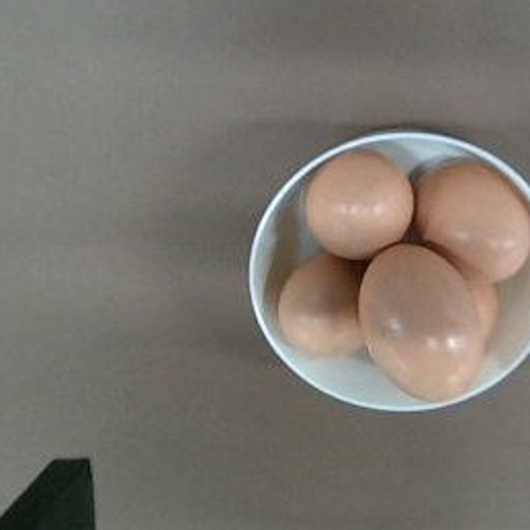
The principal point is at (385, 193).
Input: How is the brown egg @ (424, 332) positioned relative to the camera? Give its x, y, z in mm, where the axes are x right, y down, z forward.
Output: (14, 50, 284)
